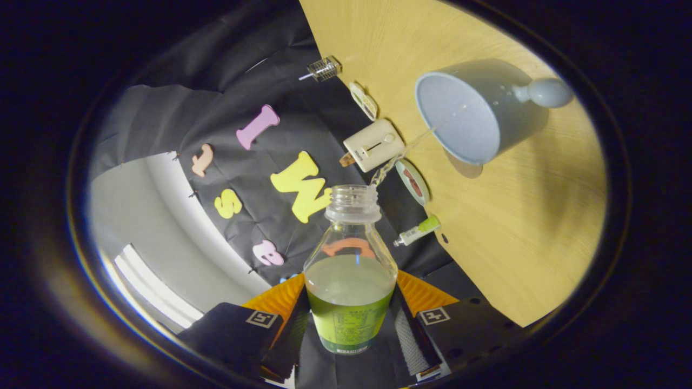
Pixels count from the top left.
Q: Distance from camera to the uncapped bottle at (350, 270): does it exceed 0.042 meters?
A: yes
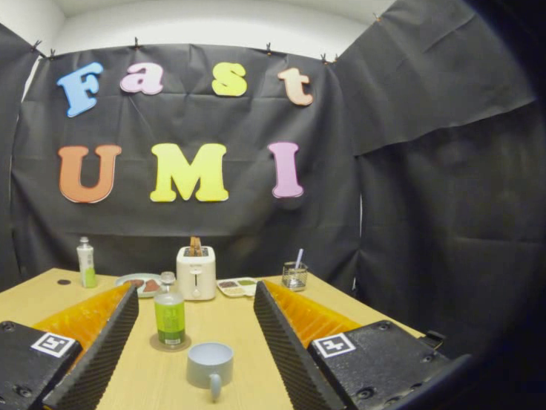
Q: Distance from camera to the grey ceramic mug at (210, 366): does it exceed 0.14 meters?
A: yes
